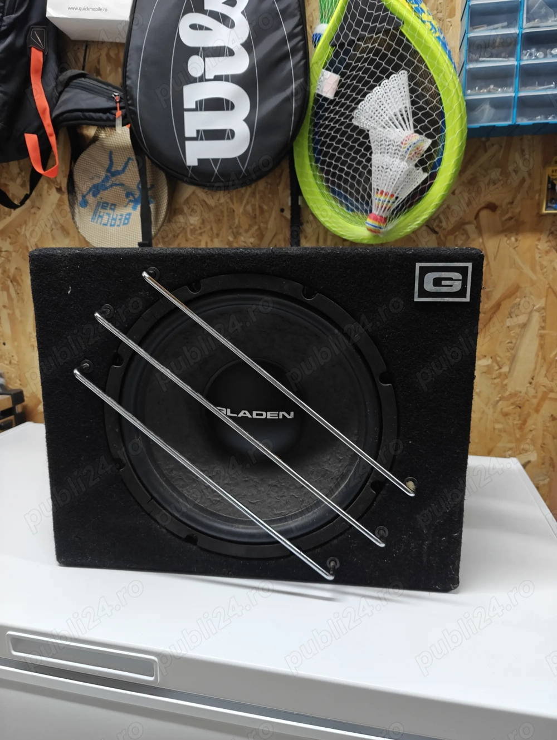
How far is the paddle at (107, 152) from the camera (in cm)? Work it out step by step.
Opposite edges: (83, 71), (117, 247)
True span ~ 33.5 cm
Span in pixels = sqrt((117 - 83)**2 + (247 - 71)**2) = 179 px
Focal length ~ 510 px
Depth = focal length * true span / span in pixels = 510 * 33.5 / 179 = 95.4 cm
